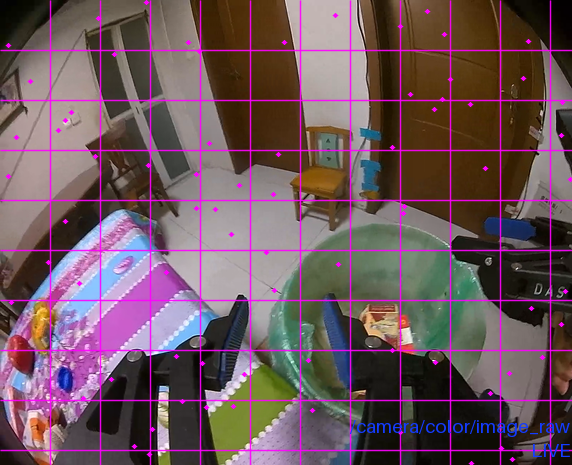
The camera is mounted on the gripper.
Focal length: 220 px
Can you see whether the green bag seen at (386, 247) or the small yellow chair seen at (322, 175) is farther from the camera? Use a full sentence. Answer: Of the pair the green bag seen at (386, 247) and the small yellow chair seen at (322, 175), the one farther out is the small yellow chair.
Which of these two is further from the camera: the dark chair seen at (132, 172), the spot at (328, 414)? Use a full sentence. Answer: From the camera's viewpoint, the farther of the dark chair seen at (132, 172) and the spot at (328, 414) is the dark chair seen at (132, 172).
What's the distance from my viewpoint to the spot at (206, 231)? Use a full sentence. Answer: The z-distance from the camera to the spot at (206, 231) is 142.7 cm.
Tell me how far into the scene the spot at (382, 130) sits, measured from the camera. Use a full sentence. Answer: The spot at (382, 130) has a depth from the camera of 93.0 cm.
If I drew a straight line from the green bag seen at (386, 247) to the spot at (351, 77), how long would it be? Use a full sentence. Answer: The green bag seen at (386, 247) and the spot at (351, 77) sit about 97.5 cm from each other.
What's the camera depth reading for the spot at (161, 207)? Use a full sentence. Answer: Seen from the camera, the spot at (161, 207) lies at a depth of 179.5 cm.
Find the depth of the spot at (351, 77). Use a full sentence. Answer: Relative to the camera, the spot at (351, 77) sits at a depth of 79.7 cm.
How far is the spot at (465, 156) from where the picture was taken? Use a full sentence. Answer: The spot at (465, 156) sits 81.5 cm from the camera.
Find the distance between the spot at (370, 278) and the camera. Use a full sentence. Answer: The spot at (370, 278) is at a depth of 31.3 cm.
